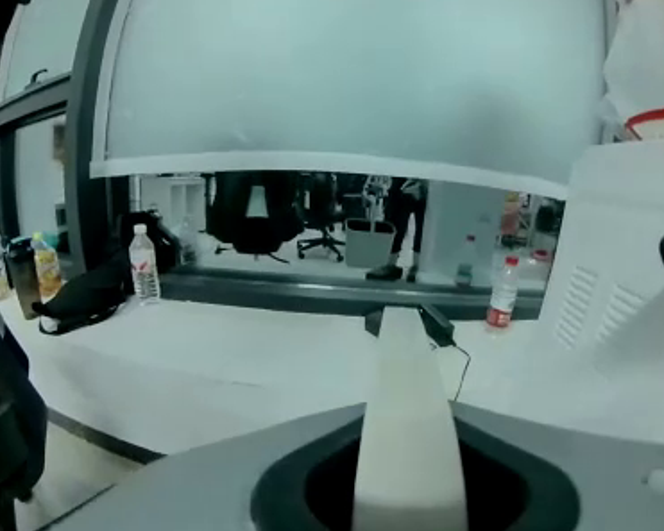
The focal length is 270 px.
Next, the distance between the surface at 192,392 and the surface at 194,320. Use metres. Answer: 0.246 m
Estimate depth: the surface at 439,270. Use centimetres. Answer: 92.3 cm
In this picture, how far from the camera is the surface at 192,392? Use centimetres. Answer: 48.3 cm
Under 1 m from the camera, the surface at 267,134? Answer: yes
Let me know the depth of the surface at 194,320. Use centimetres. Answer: 69.2 cm
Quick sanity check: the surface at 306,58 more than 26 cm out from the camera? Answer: yes
